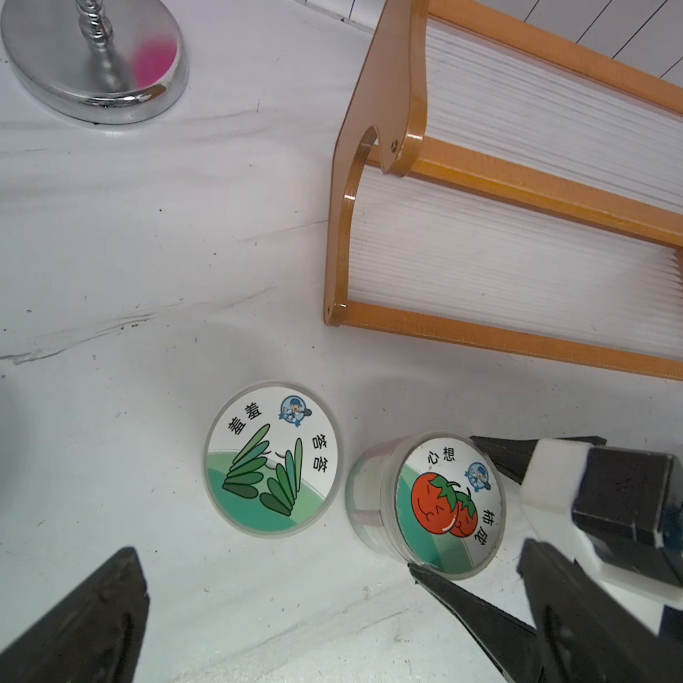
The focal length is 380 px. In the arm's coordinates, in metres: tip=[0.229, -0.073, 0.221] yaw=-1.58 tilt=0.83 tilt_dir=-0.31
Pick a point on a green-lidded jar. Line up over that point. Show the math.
Green-lidded jar: pixel (272, 459)
Where the gripper would land: (256, 515)
Error right in the image ≈ 0.008 m
Error up in the image ≈ 0.028 m
Image right, in the arm's axes = (cos(yaw), sin(yaw)) = (cos(-1.58), sin(-1.58)) = (-0.009, -1.000)
Image up, in the arm's axes = (-sin(yaw), cos(yaw)) = (1.000, -0.009)
Move = error right · image right + error up · image up = 0.008 · (-0.009, -1.000) + 0.028 · (1.000, -0.009) = (0.028, -0.008) m
Goal = tip + move = (0.229, -0.073) + (0.028, -0.008) = (0.257, -0.081) m
Length of the move = √(0.028² + (-0.008)²) = 0.029 m
Already lined up (within 0.02 m)? 0.029 ≥ 0.02, so no
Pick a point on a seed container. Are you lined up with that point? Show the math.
Seed container: pixel (449, 502)
Where the gripper would land: (256, 515)
Error right in the image ≈ 0.117 m
Error up in the image ≈ 0.004 m
Image right, in the arm's axes = (cos(yaw), sin(yaw)) = (cos(-1.58), sin(-1.58)) = (-0.009, -1.000)
Image up, in the arm's axes = (-sin(yaw), cos(yaw)) = (1.000, -0.009)
Move = error right · image right + error up · image up = 0.117 · (-0.009, -1.000) + 0.004 · (1.000, -0.009) = (0.003, -0.117) m
Goal = tip + move = (0.229, -0.073) + (0.003, -0.117) = (0.232, -0.190) m
Length of the move = √(0.003² + (-0.117)²) = 0.117 m
Lined up (within 0.02 m)? 0.117 ≥ 0.02, so no
